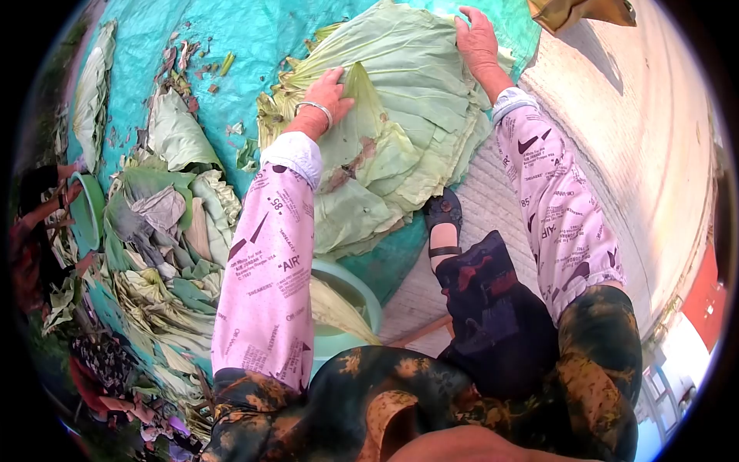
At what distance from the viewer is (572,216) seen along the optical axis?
17.5cm

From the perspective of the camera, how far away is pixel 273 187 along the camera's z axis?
24.5 centimetres

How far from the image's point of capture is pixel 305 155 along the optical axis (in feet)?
0.881

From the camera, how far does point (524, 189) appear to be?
26.0 cm

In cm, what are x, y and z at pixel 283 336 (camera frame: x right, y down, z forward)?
(-7.7, 9.5, 18.8)

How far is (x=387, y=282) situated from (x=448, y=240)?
19.0 cm

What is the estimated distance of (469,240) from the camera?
561 mm

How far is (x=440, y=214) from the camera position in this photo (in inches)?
19.29

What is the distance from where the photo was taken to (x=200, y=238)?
0.482 meters

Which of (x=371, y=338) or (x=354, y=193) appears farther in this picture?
(x=371, y=338)

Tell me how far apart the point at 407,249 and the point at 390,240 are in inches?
1.89

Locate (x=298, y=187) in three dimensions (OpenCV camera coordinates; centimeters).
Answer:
(-8.2, -5.0, 26.3)

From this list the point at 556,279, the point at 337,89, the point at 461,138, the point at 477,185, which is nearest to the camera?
the point at 556,279

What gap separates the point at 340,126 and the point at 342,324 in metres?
0.460

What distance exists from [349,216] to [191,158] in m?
0.366

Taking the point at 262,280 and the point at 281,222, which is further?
the point at 281,222

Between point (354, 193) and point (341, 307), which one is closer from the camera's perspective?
point (354, 193)

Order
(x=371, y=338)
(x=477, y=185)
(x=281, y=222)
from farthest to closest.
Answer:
1. (x=371, y=338)
2. (x=477, y=185)
3. (x=281, y=222)

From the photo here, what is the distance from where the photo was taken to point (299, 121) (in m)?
0.287

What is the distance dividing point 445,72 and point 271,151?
0.341m

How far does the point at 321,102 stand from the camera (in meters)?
0.306

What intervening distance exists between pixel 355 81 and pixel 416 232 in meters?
0.356

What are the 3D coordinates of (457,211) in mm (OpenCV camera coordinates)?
(193, -43, 493)
